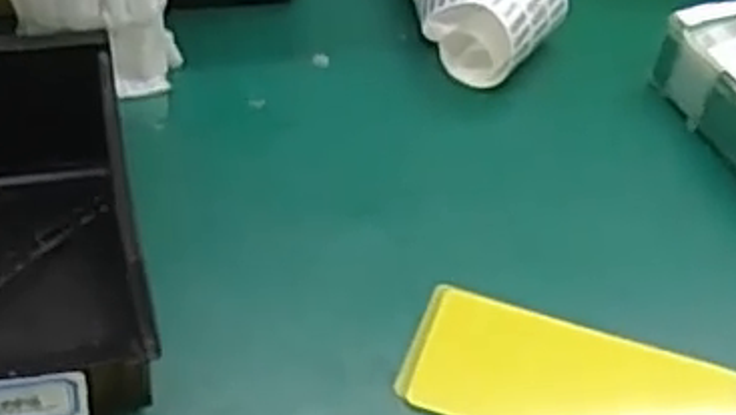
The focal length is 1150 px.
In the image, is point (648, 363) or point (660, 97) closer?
point (648, 363)

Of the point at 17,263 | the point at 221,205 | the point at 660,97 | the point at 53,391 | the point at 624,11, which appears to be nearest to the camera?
the point at 53,391

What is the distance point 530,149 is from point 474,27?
77 mm

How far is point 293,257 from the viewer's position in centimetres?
54.8

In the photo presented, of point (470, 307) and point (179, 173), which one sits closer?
point (470, 307)

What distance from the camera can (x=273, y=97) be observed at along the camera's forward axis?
0.629 meters

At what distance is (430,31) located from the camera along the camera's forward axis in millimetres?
653

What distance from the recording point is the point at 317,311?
523 mm

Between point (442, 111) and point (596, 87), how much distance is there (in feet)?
0.314

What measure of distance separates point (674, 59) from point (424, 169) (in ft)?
0.518

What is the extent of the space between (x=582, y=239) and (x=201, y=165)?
0.643 ft

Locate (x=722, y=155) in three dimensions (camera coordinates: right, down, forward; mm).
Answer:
(188, -28, 616)

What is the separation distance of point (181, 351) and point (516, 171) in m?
0.207

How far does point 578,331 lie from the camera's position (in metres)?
0.521

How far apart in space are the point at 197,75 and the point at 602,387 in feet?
0.924

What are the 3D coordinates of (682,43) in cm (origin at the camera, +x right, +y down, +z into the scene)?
(17.0, -8.9, 62.7)

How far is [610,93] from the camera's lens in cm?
65.7

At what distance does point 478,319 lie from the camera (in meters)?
0.520

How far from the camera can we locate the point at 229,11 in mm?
688

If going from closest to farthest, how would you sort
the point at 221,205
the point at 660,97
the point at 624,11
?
the point at 221,205 → the point at 660,97 → the point at 624,11

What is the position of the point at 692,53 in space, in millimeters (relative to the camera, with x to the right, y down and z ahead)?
(173, -82, 620)

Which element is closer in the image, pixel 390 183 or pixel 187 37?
pixel 390 183

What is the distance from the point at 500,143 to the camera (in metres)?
0.619
